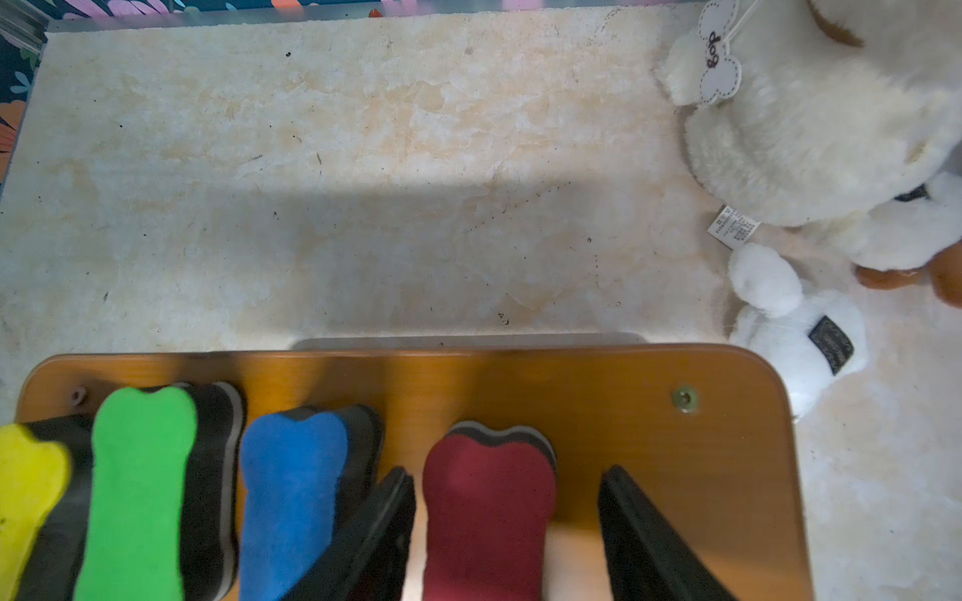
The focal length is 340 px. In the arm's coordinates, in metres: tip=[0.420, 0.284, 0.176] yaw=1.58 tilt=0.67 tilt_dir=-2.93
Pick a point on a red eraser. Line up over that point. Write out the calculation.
Red eraser: at (489, 499)
Where the gripper would land: (497, 484)
Offset right in the picture ≈ -0.001 m
Offset up in the picture ≈ -0.001 m
Picture right, in the arm's axes = (cos(yaw), sin(yaw)) = (cos(1.58), sin(1.58)) = (-0.009, 1.000)
Picture up, in the arm's axes = (-sin(yaw), cos(yaw)) = (-1.000, -0.009)
Move = offset right · picture right + offset up · picture up = -0.001 · (-0.009, 1.000) + (-0.001) · (-1.000, -0.009) = (0.001, -0.001) m
New position = tip + move = (0.420, 0.284) + (0.001, -0.001) = (0.421, 0.283) m
Distance to move = √(0.001² + (-0.001)²) = 0.001 m
Already lined up (within 0.02 m)? 0.001 < 0.02, so yes
